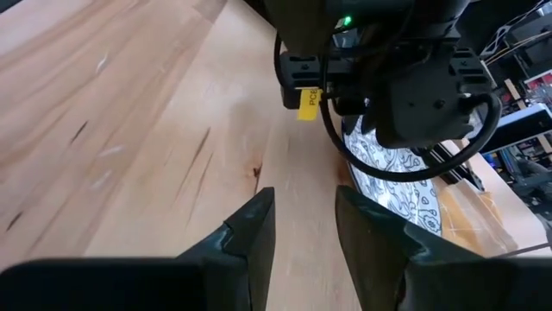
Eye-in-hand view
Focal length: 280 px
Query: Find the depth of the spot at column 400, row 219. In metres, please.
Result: The camera is 0.077 metres from the spot at column 400, row 219.
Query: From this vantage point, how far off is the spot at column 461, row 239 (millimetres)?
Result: About 385 millimetres from the camera.
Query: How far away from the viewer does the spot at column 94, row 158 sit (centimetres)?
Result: I'd estimate 15.3 centimetres.
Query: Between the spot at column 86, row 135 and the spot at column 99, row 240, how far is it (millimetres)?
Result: approx 59 millimetres
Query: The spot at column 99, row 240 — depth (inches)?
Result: It's 5.5 inches away.
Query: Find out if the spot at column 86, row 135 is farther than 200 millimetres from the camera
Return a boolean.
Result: false
